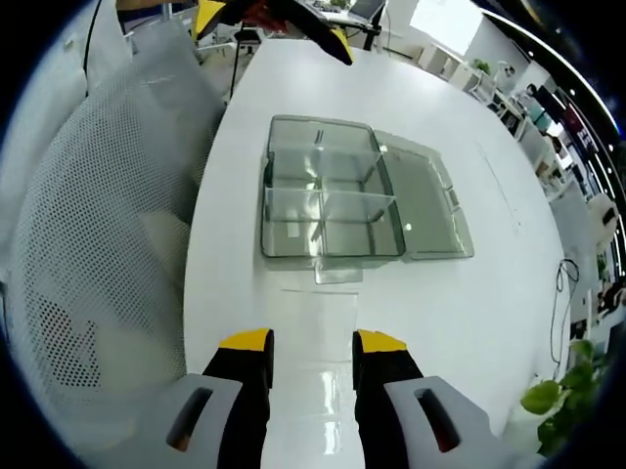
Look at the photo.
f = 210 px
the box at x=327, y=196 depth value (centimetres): 16.7
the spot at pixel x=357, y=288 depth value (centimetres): 18.8
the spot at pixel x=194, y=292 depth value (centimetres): 16.2
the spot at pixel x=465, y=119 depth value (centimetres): 41.3
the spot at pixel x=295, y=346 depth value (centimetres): 16.1
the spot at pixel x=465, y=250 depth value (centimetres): 19.4
